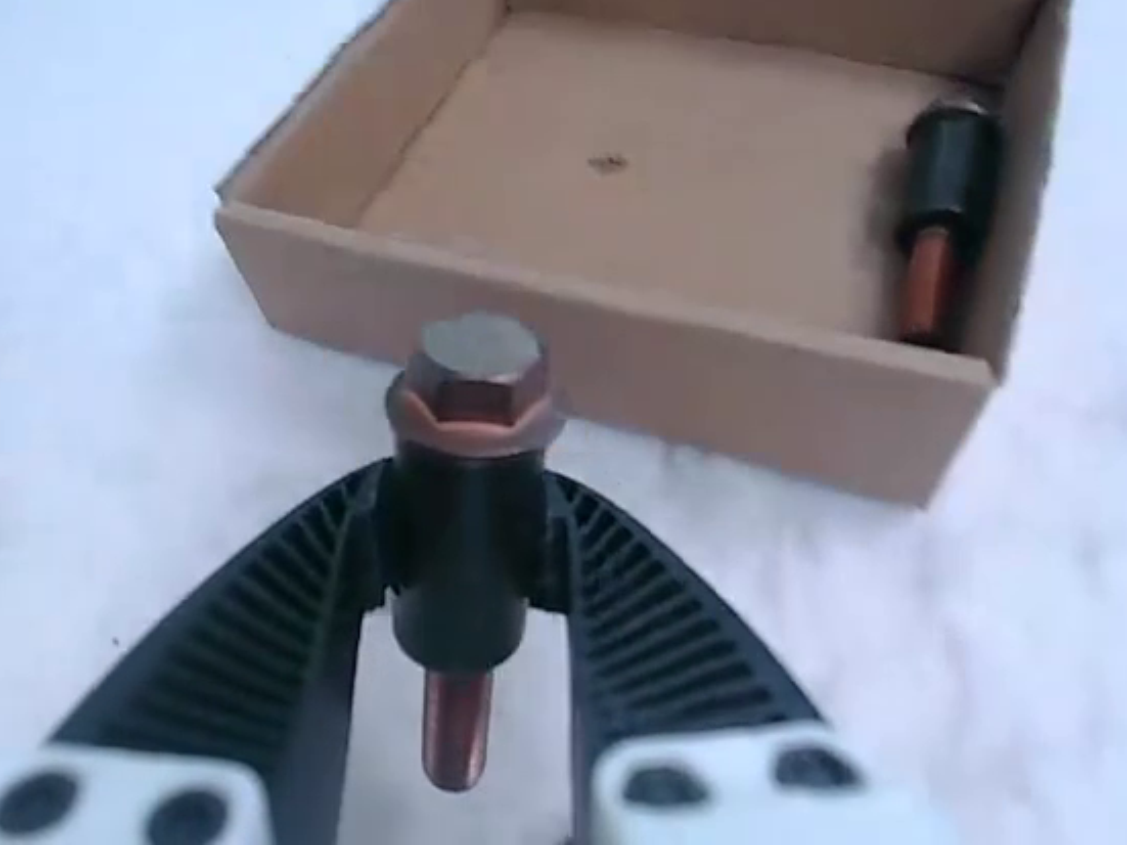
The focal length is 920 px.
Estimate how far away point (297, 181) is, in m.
0.218
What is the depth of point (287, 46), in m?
0.311
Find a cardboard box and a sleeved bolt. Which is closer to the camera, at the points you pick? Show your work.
Cardboard box: pixel (653, 375), depth ~ 17.9 cm
Sleeved bolt: pixel (459, 569), depth ~ 11.5 cm
Compare the depths: 11.5 < 17.9
Answer: sleeved bolt
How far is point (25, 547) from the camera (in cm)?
19.6
